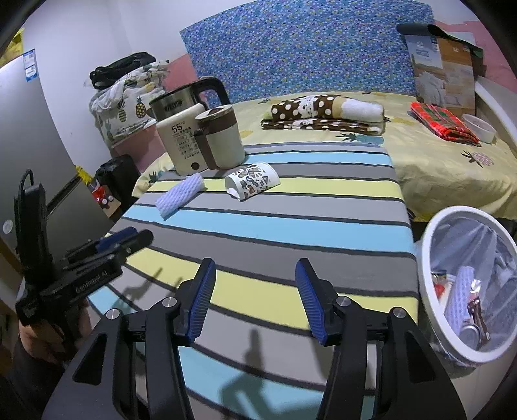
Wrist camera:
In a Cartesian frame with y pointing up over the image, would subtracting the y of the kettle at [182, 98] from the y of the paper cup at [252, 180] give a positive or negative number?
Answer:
Negative
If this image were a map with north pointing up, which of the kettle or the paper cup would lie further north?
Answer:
The kettle
